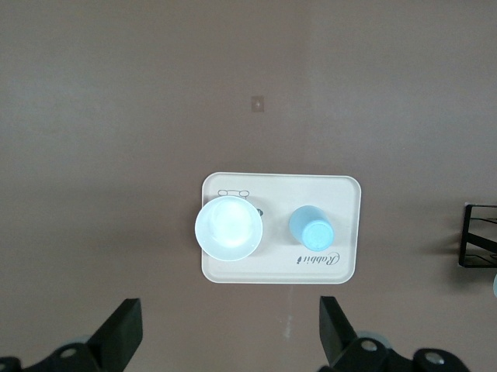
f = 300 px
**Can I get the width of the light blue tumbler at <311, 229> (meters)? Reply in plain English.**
The light blue tumbler at <311, 229> is roughly 0.070 m across.

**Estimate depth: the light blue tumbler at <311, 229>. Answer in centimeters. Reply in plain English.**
The z-distance from the camera to the light blue tumbler at <311, 229> is 51.0 cm.

